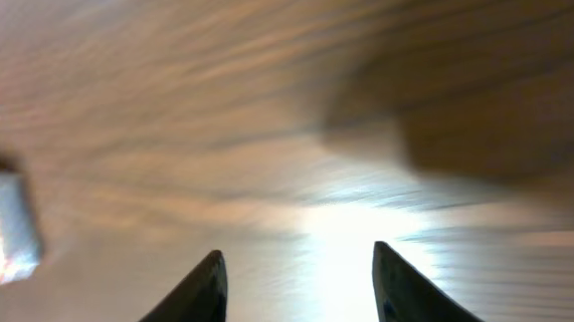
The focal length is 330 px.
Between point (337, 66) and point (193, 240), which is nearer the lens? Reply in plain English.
Looks like point (337, 66).

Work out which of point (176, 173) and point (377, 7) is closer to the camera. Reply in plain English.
Point (377, 7) is nearer.

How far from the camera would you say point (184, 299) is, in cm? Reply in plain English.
Its depth is about 6.6 centimetres.

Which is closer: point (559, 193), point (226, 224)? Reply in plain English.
Point (559, 193) is the nearer one.

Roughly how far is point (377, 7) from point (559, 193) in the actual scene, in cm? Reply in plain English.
Best guess: 8.3 centimetres.

